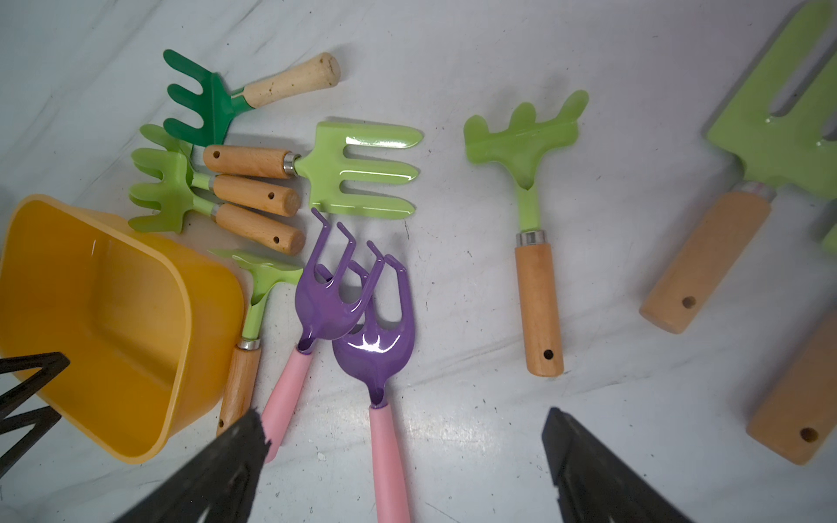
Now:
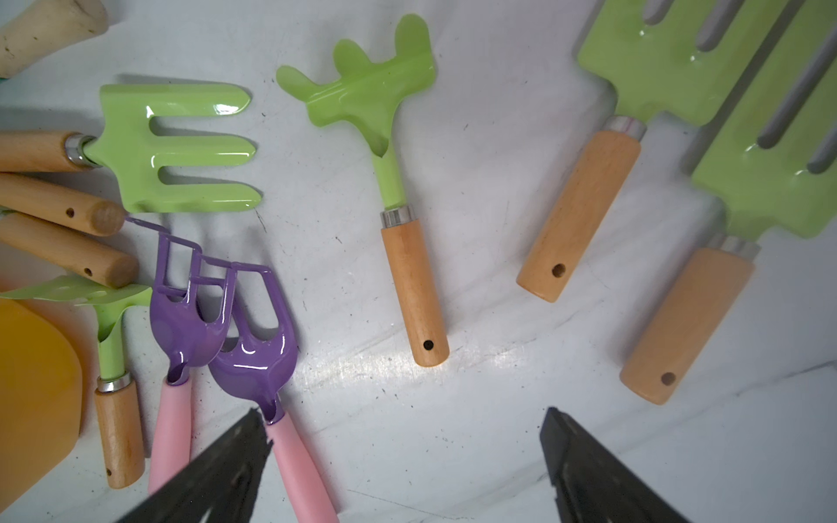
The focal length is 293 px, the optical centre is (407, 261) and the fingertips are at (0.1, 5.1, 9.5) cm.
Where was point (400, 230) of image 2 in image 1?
[537, 247]
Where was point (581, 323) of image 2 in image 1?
[700, 368]
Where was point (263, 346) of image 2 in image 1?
[383, 336]
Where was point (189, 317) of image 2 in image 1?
[330, 298]
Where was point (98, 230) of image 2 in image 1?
[285, 211]
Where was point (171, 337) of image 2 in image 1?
[312, 311]
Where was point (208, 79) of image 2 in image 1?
[394, 123]
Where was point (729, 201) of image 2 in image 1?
out of view
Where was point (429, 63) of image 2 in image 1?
[573, 128]
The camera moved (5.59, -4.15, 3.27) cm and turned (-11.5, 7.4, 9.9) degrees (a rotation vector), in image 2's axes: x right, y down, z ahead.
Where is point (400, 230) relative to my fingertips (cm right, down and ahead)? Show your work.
Match in image 1: (537, 247)
Lens distortion: small
Without the rotation = (537, 247) rotated by (11.5, -7.4, -9.9) degrees = (489, 170)
Disparity in x = 489 - 400 = 89 px
Pixels from centre = 489 - 407 = 82 px
Depth = (focal length * move right - pixels from centre * move ahead) / disparity = (293 * 5.59 - 82 * 3.27) / 89 = (1637.87 - 268.14) / 89 = 1369.73 / 89 = 15.4 cm
Right of the camera = (x - centre x) * depth / focal length = (400 - 407) * 15.4 / 293 = -0.4 cm
Down from the camera = (y - centre y) * depth / focal length = (230 - 261) * 15.4 / 293 = -1.6 cm
Offset = (right, down, depth) - fingertips = (-0.4, -1.6, 15.4) - (0.1, 5.1, 9.5) = (-0.5, -6.7, 5.9) cm
If I closed now, would that point be between the fingertips? no
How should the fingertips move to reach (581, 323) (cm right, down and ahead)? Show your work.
Match in image 1: (700, 368)
Lens distortion: small
Without the rotation = (700, 368) rotated by (11.5, -7.4, -9.9) degrees = (632, 257)
Disparity in y = 257 - 323 = -66 px
Pixels from centre = 257 - 261 = -4 px
Depth = (focal length * move down - pixels from centre * move ahead) / disparity = (293 * (-4.15) - (-4) * 3.27) / (-66) = (-1215.95 - (-13.08)) / (-66) = -1202.87 / (-66) = 18.2 cm
Right of the camera ~ 10.8 cm
Down from the camera ~ 3.6 cm
Offset = (right, down, depth) - fingertips = (10.8, 3.6, 18.2) - (0.1, 5.1, 9.5) = (10.7, -1.5, 8.7) cm
If I closed now, would that point be between the fingertips? no
